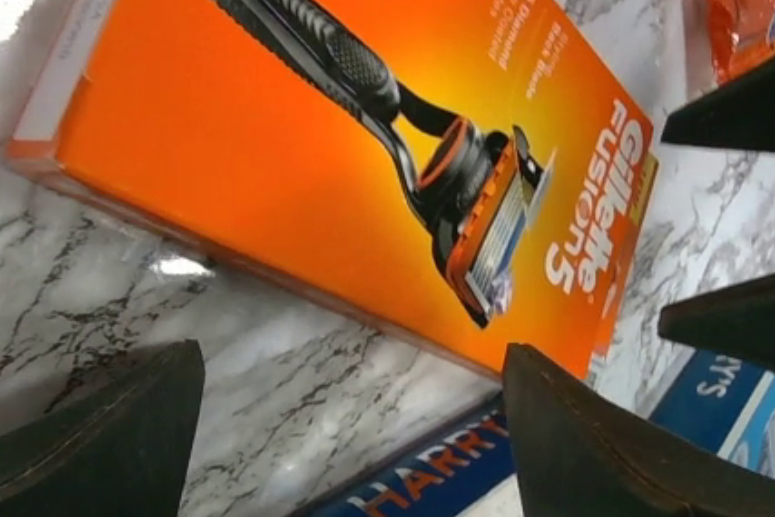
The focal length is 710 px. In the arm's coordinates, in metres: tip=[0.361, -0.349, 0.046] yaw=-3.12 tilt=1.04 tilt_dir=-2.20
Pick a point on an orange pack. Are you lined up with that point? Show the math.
Orange pack: pixel (311, 73)
Where the gripper would land if it went straight down: (270, 341)
Offset right in the image ≈ -0.008 m, ignoring height (the point only appears right of the landing spot because of the viewpoint)
Offset up in the image ≈ 0.058 m
Image right, in the arm's axes = (cos(yaw), sin(yaw)) = (cos(-3.12), sin(-3.12)) = (-1.000, -0.022)
Image up, in the arm's axes = (-sin(yaw), cos(yaw)) = (0.022, -1.000)
Move = offset right * image right + offset up * image up = -0.008 * (-1.000, -0.022) + 0.058 * (0.022, -1.000) = (0.009, -0.058) m
Target = tip + move = (0.361, -0.349) + (0.009, -0.058) = (0.370, -0.407) m
Distance to move = sqrt(0.009^2 + (-0.058)^2) = 0.059 m
Lined up (within 0.02 m)? 0.059 >= 0.02, so no
